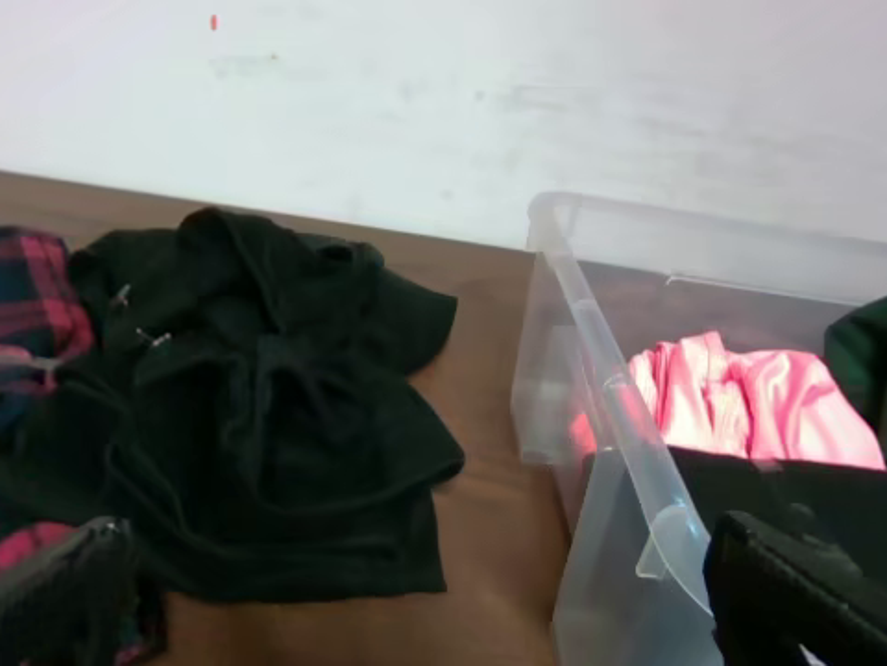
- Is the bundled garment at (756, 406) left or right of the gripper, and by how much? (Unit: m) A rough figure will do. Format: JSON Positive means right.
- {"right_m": 0.20}
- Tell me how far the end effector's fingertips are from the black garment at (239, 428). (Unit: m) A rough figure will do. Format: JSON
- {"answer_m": 0.20}
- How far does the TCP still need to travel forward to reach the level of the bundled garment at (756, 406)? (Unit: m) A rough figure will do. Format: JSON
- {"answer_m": 0.21}
